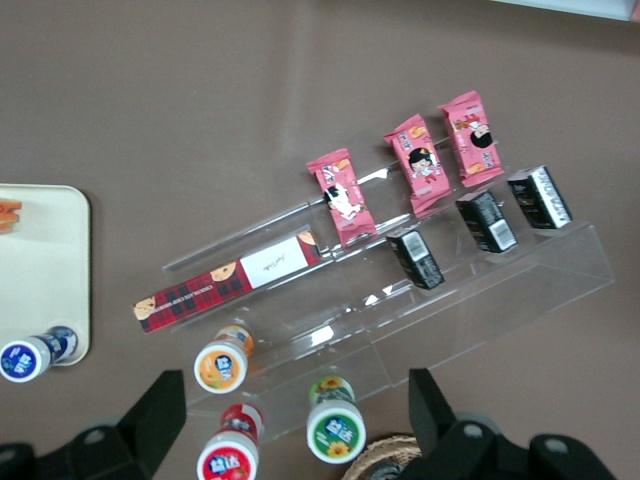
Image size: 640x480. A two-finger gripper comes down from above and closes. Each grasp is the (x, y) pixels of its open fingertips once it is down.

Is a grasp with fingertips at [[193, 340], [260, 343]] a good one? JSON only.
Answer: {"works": true}

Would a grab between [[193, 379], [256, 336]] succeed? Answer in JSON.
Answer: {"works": true}

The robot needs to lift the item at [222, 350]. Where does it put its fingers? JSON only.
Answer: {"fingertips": [[197, 341], [254, 377]]}

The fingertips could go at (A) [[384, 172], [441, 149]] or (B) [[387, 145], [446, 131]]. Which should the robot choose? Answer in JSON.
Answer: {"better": "A", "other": "blocked"}

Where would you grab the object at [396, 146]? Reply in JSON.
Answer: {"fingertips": [[389, 175], [440, 156]]}

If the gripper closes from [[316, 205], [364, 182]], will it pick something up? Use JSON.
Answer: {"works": true}

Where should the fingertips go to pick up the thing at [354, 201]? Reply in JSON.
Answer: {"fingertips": [[319, 209], [365, 189]]}

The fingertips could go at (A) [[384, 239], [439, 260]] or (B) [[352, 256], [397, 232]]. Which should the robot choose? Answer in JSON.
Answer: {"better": "A", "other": "finger_hits_object"}

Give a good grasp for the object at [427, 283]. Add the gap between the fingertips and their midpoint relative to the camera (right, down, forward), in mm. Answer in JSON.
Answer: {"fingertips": [[394, 267], [431, 246]], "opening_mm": 52, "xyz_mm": [109, 20, 473]}

